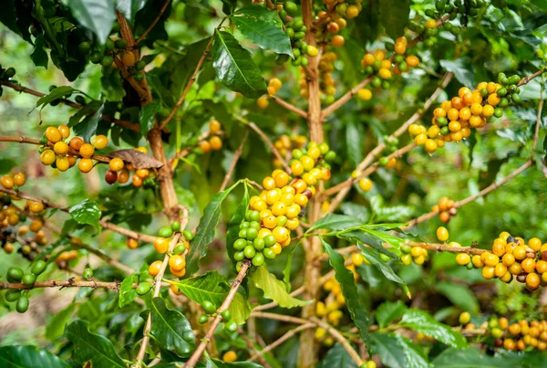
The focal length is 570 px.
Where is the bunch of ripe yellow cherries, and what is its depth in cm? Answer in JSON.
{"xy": [281, 205], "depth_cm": 60.5}
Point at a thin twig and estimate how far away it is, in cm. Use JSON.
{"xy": [395, 134], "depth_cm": 78.4}
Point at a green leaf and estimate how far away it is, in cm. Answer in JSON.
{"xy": [349, 291], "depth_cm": 63.1}
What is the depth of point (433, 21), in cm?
71.6
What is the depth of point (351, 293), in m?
0.631
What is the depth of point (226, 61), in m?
0.608
